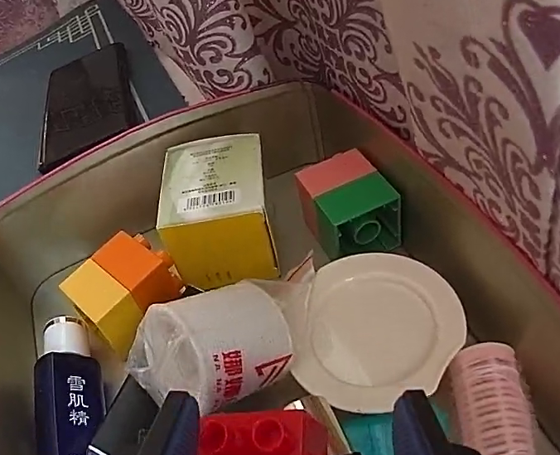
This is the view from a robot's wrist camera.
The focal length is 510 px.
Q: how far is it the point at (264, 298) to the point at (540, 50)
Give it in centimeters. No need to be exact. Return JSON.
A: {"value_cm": 12}
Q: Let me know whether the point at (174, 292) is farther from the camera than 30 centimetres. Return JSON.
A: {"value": false}
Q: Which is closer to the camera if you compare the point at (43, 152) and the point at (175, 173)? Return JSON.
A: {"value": "point at (175, 173)"}
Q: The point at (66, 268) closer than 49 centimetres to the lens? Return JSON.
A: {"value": true}
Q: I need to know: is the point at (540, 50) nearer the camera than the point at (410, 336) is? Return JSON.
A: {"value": true}
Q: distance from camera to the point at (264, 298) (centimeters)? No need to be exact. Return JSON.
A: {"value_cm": 17}
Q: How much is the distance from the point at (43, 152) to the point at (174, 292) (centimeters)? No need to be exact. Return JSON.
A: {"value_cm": 20}
